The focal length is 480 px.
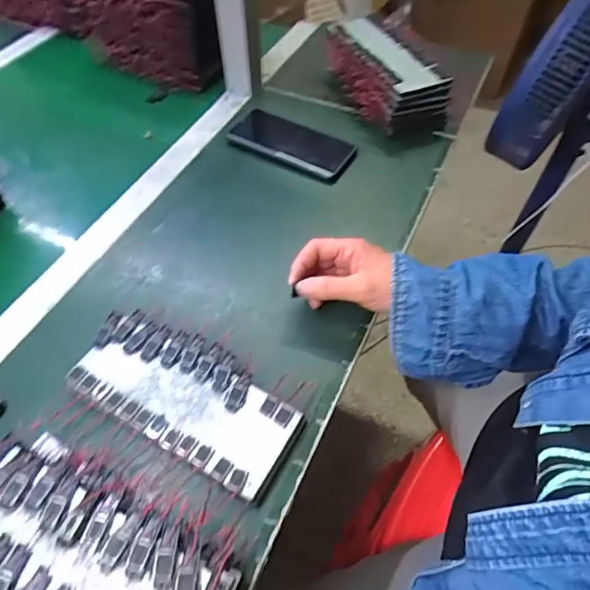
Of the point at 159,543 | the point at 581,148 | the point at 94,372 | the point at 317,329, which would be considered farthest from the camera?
the point at 581,148

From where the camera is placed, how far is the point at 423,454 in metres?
0.690

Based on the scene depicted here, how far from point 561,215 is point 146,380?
4.691ft

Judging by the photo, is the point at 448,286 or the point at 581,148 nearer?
the point at 448,286

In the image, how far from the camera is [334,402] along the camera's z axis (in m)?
0.427

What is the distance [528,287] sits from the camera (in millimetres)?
430

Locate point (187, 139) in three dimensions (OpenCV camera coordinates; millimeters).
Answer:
(-143, -208, 641)

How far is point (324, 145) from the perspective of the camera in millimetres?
635

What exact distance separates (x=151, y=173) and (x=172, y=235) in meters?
0.078

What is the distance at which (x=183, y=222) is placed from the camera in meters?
0.592

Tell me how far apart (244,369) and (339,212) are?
29.6 centimetres

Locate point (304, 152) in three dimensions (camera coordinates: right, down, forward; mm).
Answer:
(13, -183, 618)

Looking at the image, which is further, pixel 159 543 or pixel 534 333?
pixel 534 333

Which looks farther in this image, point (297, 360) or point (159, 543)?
point (297, 360)

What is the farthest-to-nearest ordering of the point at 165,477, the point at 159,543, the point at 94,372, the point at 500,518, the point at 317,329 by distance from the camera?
the point at 317,329
the point at 94,372
the point at 165,477
the point at 159,543
the point at 500,518

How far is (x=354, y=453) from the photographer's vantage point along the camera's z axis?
3.543 ft

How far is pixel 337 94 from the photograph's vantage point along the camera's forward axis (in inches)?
27.56

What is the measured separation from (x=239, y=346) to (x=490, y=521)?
24.8 cm

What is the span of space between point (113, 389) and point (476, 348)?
32.3 centimetres

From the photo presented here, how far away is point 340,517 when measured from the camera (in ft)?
3.304

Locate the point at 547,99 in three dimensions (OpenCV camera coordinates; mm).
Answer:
(336, -259, 636)

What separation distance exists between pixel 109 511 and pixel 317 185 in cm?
42.6

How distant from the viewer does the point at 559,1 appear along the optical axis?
1.911m
